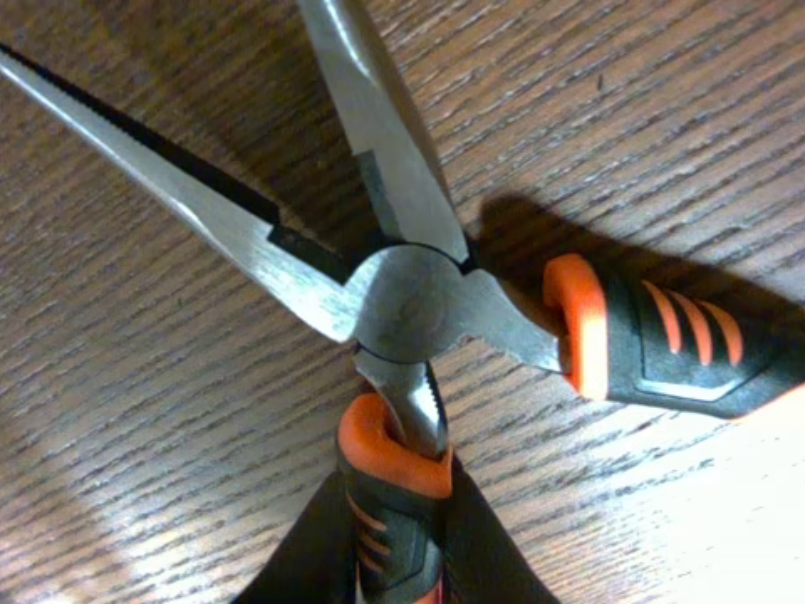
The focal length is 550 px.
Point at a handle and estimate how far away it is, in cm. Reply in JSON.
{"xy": [396, 480], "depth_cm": 7.4}
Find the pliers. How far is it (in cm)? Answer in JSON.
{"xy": [646, 346], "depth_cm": 7.2}
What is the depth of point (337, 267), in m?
0.074
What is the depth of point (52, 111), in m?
0.070
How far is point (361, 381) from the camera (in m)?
0.088
